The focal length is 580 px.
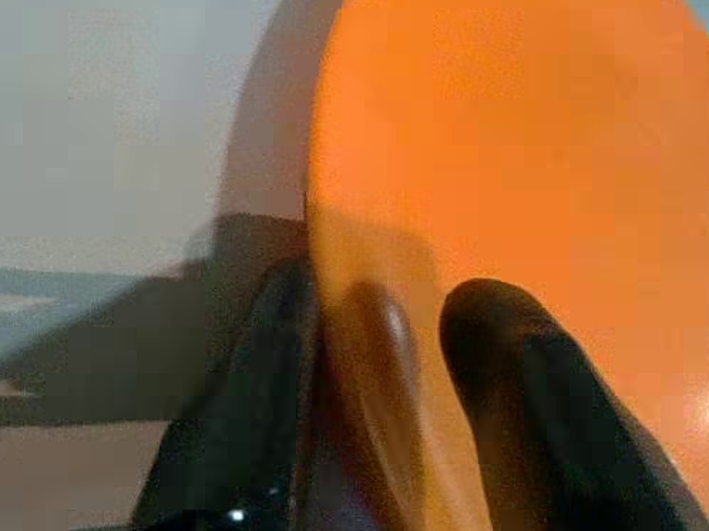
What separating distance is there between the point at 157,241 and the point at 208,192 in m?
0.013

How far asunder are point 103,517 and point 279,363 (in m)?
0.037

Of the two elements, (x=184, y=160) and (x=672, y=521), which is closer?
(x=672, y=521)

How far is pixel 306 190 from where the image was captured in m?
0.100

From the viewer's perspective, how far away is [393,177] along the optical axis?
113mm

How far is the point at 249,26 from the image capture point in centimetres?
11.4

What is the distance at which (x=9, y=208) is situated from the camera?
0.274 feet

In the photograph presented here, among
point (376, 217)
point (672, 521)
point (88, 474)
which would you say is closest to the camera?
point (672, 521)

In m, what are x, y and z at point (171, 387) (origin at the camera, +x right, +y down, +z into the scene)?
(-0.028, 0.019, 0.089)

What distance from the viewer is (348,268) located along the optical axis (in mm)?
96

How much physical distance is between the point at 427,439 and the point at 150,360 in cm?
4.6

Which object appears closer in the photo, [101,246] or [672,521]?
[672,521]

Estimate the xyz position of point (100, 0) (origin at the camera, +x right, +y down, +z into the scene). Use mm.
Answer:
(-44, -46, 98)

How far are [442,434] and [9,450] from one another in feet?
0.212

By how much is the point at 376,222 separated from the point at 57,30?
0.204 ft

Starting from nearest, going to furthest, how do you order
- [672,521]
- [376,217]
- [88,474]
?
[672,521]
[88,474]
[376,217]

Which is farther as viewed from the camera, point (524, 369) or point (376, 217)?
point (376, 217)

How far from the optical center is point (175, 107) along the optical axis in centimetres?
10.1

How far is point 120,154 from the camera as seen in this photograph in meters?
0.094

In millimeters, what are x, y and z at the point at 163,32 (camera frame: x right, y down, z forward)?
(-35, -42, 103)

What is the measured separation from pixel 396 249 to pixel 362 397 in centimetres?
3.0

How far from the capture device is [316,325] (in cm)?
8.5

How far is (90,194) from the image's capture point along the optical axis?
9.0 cm
